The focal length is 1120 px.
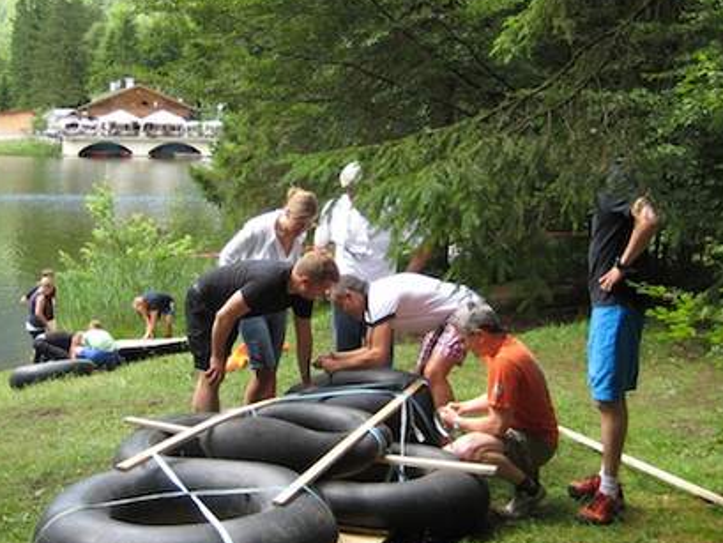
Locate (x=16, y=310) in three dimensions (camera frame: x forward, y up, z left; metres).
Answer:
(20.23, -0.71, 6.29)

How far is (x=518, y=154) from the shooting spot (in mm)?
3974

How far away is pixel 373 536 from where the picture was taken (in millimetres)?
5016

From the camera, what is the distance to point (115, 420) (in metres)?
8.22

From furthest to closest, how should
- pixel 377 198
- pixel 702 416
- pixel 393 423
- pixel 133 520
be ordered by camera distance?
pixel 702 416 > pixel 393 423 > pixel 133 520 > pixel 377 198

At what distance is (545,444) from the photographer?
5.53 m

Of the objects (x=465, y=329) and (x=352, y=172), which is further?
(x=465, y=329)

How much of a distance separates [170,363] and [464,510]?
6.52 meters

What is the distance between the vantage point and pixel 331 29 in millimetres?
10062

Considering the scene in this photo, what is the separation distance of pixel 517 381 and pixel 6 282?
19.4 metres

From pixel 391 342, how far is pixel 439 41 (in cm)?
495

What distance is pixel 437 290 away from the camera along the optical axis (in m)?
6.03

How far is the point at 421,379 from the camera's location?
20.3ft

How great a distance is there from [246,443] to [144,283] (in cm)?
1117

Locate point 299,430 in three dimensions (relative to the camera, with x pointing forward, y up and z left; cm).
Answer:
(535, -77, 30)

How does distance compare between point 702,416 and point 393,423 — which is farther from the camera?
point 702,416

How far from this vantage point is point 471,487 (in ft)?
16.6

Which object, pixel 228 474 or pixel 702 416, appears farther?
pixel 702 416

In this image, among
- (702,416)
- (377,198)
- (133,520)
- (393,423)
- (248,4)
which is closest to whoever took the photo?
(377,198)

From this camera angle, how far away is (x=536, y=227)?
4.21 m

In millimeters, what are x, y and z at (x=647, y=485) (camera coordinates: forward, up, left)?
(6042, -1156, -1547)

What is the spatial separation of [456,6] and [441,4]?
329 mm

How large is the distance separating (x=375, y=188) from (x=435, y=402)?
102 inches
